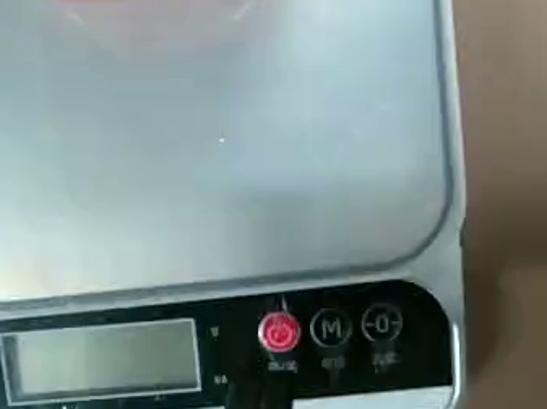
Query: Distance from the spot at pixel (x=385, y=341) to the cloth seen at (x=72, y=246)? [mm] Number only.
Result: cloth not found
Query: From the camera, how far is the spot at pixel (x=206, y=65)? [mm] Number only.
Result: 158
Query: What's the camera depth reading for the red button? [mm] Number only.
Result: 180
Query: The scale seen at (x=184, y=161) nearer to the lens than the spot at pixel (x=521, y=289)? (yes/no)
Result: yes
